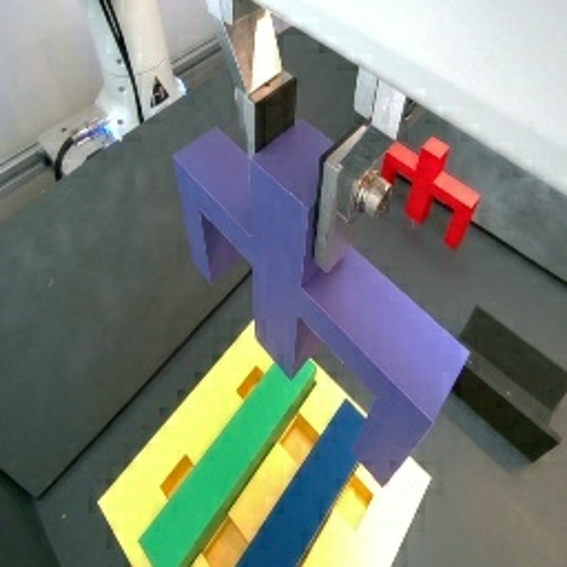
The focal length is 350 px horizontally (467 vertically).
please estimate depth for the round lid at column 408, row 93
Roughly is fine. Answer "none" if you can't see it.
none

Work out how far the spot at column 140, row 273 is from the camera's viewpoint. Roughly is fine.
It's roughly 44 cm from the lens.

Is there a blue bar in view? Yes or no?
Yes

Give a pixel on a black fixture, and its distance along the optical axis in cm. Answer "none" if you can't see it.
column 508, row 377, 44 cm

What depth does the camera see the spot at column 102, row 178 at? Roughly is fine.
41 cm.

